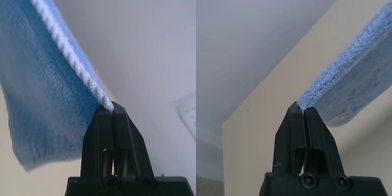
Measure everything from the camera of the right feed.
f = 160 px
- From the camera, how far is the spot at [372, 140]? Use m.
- Roughly 0.332 metres.
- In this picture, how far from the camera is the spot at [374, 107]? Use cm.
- Roughly 36.3 centimetres.
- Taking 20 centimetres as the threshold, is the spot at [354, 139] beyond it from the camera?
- Yes.
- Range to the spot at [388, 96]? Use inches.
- Roughly 14.1 inches.
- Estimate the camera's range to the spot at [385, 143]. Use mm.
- Roughly 315 millimetres.
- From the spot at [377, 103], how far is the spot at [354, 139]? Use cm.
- Roughly 9.5 centimetres.
